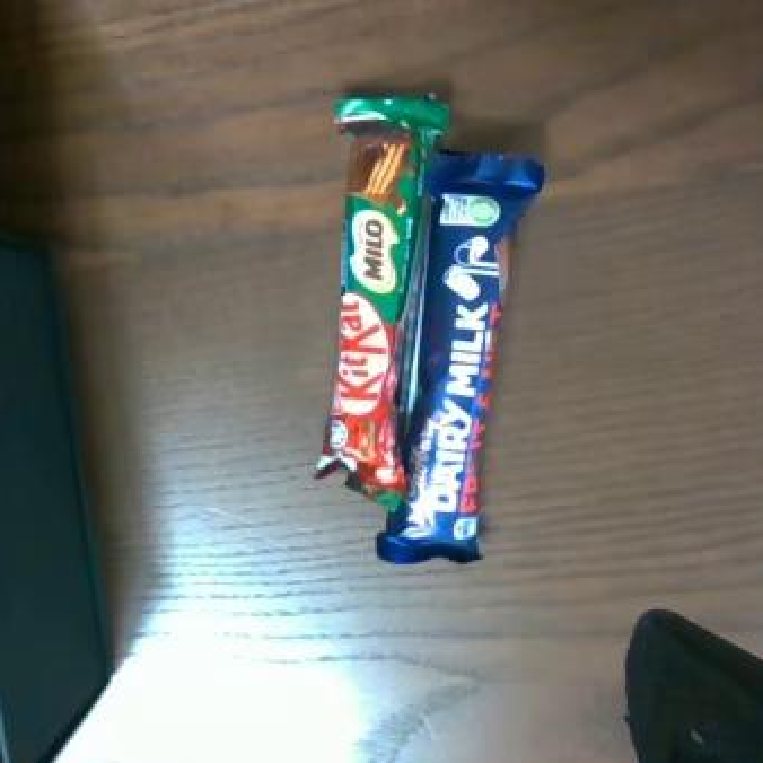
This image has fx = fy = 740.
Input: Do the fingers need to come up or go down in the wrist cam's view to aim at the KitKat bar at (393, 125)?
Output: up
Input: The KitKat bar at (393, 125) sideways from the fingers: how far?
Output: right by 3.7 cm
